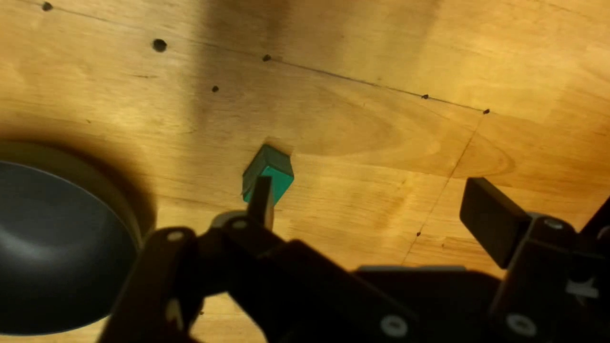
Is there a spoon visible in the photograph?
No.

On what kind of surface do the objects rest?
A light wooden surface.

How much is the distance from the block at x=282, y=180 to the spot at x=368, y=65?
11.5 cm

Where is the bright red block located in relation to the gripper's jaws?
The block is green, not red; it is by the left jaw.

